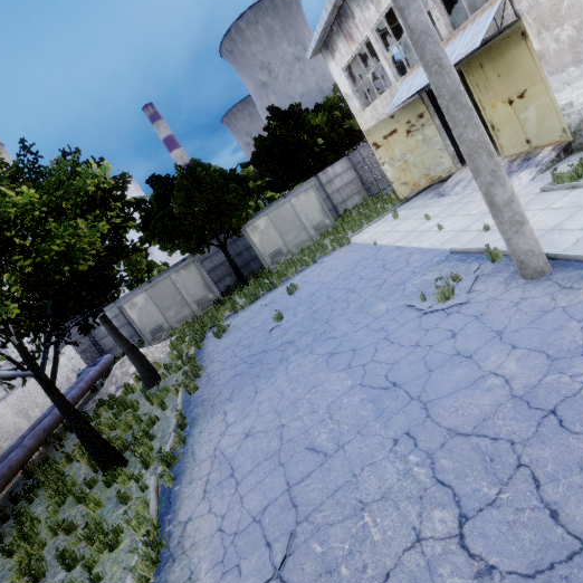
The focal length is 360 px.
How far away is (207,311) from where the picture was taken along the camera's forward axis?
2161 cm

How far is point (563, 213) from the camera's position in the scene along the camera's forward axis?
330 inches

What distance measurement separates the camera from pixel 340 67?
20.1 m

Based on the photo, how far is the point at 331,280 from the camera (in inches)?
547

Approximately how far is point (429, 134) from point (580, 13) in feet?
24.1

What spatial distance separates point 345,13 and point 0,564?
2363cm

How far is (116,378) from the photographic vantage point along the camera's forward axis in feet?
58.4

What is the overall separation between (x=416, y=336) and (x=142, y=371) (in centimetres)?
1133

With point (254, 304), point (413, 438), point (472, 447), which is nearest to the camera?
point (472, 447)

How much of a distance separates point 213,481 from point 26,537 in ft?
18.2

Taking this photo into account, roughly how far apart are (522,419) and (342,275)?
956cm

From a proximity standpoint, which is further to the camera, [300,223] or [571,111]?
[300,223]

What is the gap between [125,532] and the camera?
682 cm

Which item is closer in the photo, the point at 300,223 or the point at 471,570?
the point at 471,570

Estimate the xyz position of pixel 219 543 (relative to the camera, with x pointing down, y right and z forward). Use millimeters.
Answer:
(3630, -1053, 5328)

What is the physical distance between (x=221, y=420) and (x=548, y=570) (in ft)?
22.1

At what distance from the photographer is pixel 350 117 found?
2794cm

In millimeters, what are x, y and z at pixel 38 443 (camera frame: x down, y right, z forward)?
(5392, -9002, 12626)

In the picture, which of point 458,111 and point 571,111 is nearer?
point 458,111

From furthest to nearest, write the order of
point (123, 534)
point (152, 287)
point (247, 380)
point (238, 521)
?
point (152, 287) > point (247, 380) > point (123, 534) > point (238, 521)

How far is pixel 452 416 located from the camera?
506 centimetres

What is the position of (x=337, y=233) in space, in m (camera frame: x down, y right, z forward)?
(-3.49, 2.75, 21.42)

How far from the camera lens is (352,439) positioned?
571cm
